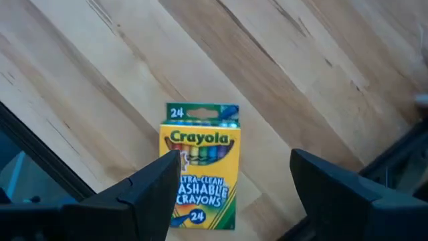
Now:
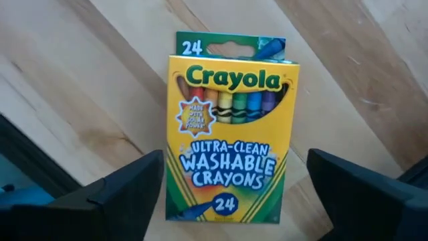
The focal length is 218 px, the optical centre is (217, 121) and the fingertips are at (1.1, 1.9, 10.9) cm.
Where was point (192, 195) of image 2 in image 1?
[176, 210]
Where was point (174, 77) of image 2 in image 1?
[163, 137]
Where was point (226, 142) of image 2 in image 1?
[196, 176]
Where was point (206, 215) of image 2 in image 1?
[185, 223]
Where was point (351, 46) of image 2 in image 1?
[284, 107]
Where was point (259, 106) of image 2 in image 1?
[216, 154]
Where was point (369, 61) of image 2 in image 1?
[298, 117]
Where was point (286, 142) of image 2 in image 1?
[234, 176]
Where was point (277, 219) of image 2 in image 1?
[232, 227]
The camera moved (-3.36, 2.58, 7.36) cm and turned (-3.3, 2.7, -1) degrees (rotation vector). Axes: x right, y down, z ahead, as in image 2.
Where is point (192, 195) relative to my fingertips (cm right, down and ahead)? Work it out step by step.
In image 1: (176, 210)
Lens distortion: small
Without the rotation = (176, 210) rotated by (3.3, -2.7, 1) degrees = (165, 196)
Parallax in x = 165 - 192 = -27 px
Pixels from centre = 165 - 217 = -52 px
Depth = (focal length × move right - pixels from centre × move ahead) / parallax = (218 × (-3.36) - (-52) × 7.36) / (-27) = (-732.48 - (-382.72)) / (-27) = -349.76 / (-27) = 13.0 cm
Right of the camera = (x - centre x) × depth / focal length = (192 - 217) × 13.0 / 218 = -1.5 cm
Down from the camera = (y - centre y) × depth / focal length = (195 - 121) × 13.0 / 218 = 4.4 cm
Offset = (right, down, depth) - fingertips = (-1.5, 4.4, 13.0) - (1.1, 1.9, 10.9) = (-2.6, 2.5, 2.1) cm
Between the fingers? no
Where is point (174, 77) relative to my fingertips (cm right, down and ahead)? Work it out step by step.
In image 1: (163, 137)
Lens distortion: small
Without the rotation = (163, 137) rotated by (3.3, -2.7, 1) degrees = (152, 123)
Parallax in y = 123 - 77 = 46 px
Pixels from centre = 123 - 121 = 2 px
Depth = (focal length × move down - pixels from centre × move ahead) / parallax = (218 × 2.58 - 2 × 7.36) / 46 = (562.44 - 14.72) / 46 = 547.72 / 46 = 11.9 cm
Right of the camera = (x - centre x) × depth / focal length = (174 - 217) × 11.9 / 218 = -2.3 cm
Down from the camera = (y - centre y) × depth / focal length = (77 - 121) × 11.9 / 218 = -2.4 cm
Offset = (right, down, depth) - fingertips = (-2.3, -2.4, 11.9) - (1.1, 1.9, 10.9) = (-3.4, -4.3, 1.0) cm
Between the fingers? no
